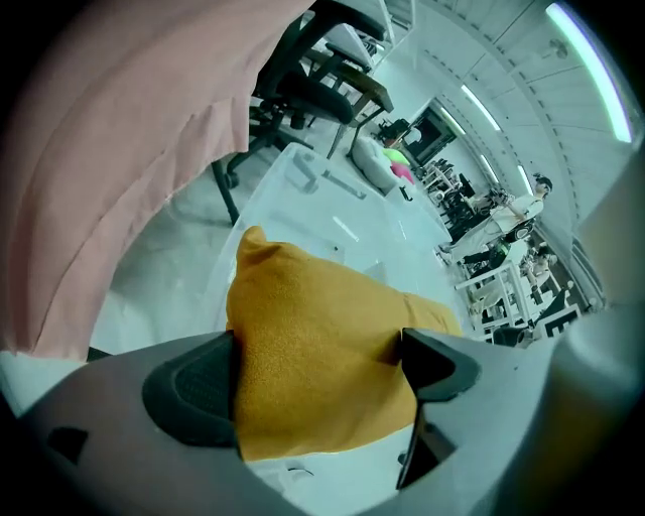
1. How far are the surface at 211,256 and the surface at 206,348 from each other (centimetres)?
44.1 cm
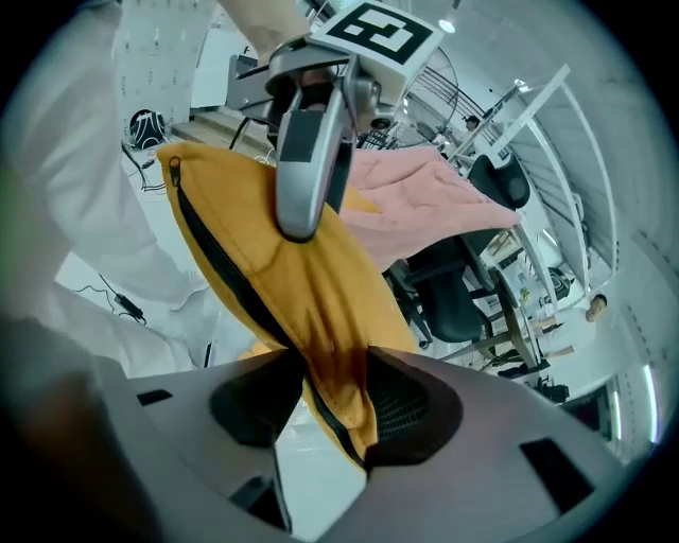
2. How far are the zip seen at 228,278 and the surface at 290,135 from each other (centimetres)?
8.0 cm
